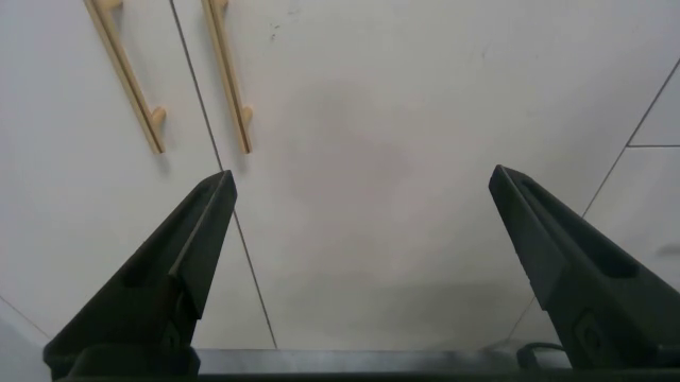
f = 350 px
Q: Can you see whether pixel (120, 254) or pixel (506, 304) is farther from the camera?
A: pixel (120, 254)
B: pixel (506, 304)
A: B
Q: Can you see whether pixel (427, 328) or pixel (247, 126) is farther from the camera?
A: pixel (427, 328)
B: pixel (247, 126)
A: A
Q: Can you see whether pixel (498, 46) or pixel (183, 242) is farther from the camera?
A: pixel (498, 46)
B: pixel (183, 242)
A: A
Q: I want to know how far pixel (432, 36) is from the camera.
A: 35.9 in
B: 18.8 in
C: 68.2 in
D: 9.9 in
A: D
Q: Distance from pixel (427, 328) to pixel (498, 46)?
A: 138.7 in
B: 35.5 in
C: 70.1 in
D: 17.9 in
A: D
